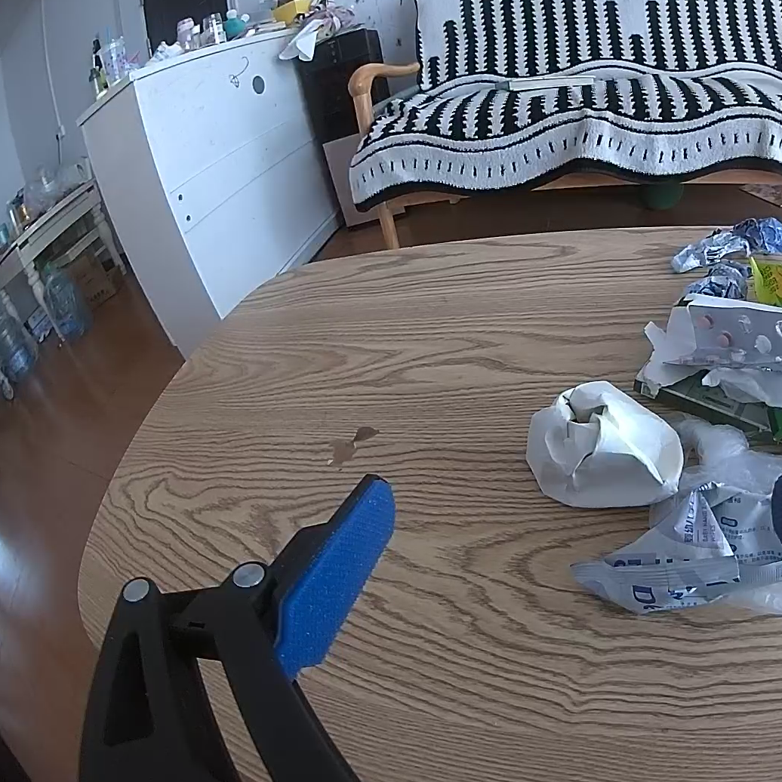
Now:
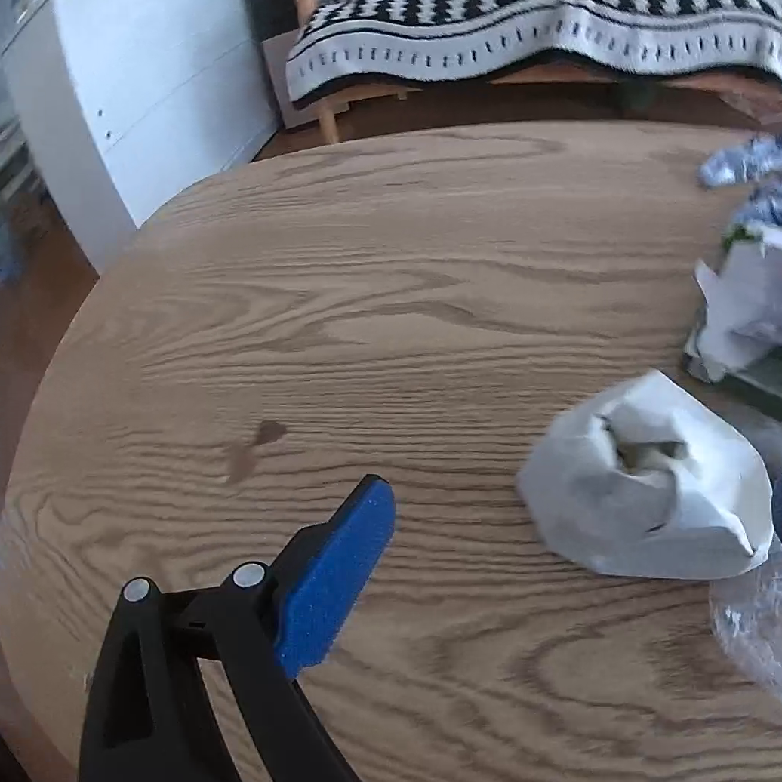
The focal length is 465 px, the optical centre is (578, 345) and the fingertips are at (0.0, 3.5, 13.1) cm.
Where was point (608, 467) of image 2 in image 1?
[566, 421]
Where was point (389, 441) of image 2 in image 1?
[447, 436]
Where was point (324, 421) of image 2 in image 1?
[404, 426]
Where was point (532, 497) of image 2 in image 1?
[531, 461]
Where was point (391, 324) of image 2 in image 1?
[451, 371]
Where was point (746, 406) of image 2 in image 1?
[682, 412]
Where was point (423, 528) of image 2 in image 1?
[464, 484]
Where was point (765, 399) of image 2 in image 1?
[689, 405]
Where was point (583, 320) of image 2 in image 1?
[577, 366]
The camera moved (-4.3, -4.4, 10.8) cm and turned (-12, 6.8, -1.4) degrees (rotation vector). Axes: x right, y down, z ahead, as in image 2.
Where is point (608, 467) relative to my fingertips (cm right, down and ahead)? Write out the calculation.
Same point in image 1: (566, 421)
Lens distortion: small
Corrected for the turn = (566, 421) rotated by (12, -6.8, 1.4) degrees = (510, 322)
Shift in y = 322 - 467 = -145 px
Pixels from centre = 322 - 345 = -23 px
Depth = (focal length · move down - pixels from centre · move ahead) / shift = (465 · (-4.4) - (-23) · 10.8) / (-145) = (-2046 - (-248.4)) / (-145) = -1797.6 / (-145) = 12.4 cm
Right of the camera = (x - centre x) · depth / focal length = (608 - 578) · 12.4 / 465 = 0.8 cm
Down from the camera = (y - centre y) · depth / focal length = (467 - 345) · 12.4 / 465 = 3.3 cm
From the fingertips = (right, down, depth) - fingertips = (0.8, 3.3, 12.4) - (0.0, 3.5, 13.1) = (0.8, -0.2, -0.7) cm
Would closing now pinch that exact spot? yes
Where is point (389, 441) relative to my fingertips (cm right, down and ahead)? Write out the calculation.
Same point in image 1: (447, 436)
Lens distortion: large, but it has little effect on this depth
Corrected for the turn = (447, 436) rotated by (12, -6.8, 1.4) degrees = (387, 335)
Shift in y = 335 - 441 = -106 px
Pixels from centre = 335 - 345 = -10 px
Depth = (focal length · move down - pixels from centre · move ahead) / shift = (465 · (-4.4) - (-10) · 10.8) / (-106) = (-2046 - (-108)) / (-106) = -1938 / (-106) = 18.3 cm
Right of the camera ≈ -8.0 cm
Down from the camera ≈ 4.1 cm
From the fingertips = (right, down, depth) - fingertips = (-8.0, 4.1, 18.3) - (0.0, 3.5, 13.1) = (-8.0, 0.6, 5.2) cm
Would closing now pinch that exact spot? no
